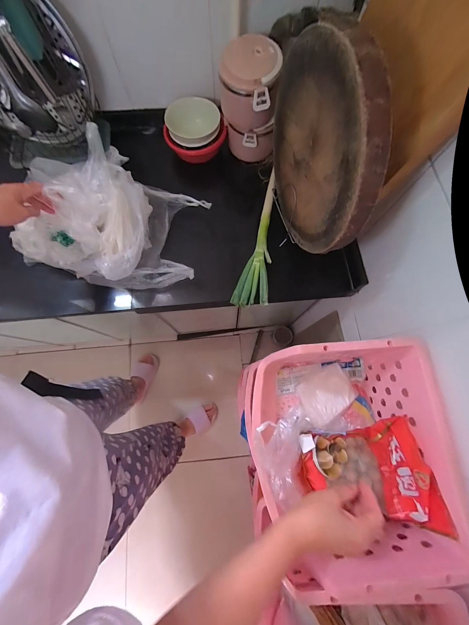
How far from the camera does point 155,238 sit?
0.65 m

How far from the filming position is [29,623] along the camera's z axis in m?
0.15

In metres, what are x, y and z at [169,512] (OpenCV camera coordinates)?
(-0.277, 0.846, 1.004)

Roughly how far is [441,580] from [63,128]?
1.20m

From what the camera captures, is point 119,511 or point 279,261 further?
point 279,261

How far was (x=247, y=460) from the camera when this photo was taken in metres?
1.12

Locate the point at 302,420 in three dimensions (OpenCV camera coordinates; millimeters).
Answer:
(154, 245, 540)

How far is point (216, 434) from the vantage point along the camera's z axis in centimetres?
114.6

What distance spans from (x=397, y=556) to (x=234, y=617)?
0.956 ft

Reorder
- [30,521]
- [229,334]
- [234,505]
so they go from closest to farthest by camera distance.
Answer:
[30,521]
[234,505]
[229,334]

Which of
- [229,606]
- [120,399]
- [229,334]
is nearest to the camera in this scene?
[229,606]

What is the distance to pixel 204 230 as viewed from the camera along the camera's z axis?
30.05 inches

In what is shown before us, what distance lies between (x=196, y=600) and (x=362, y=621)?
324mm

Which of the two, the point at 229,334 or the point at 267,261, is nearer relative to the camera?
the point at 267,261

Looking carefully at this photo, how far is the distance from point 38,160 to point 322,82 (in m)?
0.69

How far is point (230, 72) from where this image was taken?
0.53 meters

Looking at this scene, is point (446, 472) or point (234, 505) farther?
point (234, 505)

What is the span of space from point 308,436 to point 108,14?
1.12 meters

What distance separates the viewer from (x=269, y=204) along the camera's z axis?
66.5 centimetres

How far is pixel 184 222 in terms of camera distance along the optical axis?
0.74 meters

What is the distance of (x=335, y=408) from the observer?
1.871 feet

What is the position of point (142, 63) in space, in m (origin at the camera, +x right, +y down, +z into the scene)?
(-0.323, -0.878, 0.837)

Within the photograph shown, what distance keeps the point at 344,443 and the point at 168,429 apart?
0.65 m
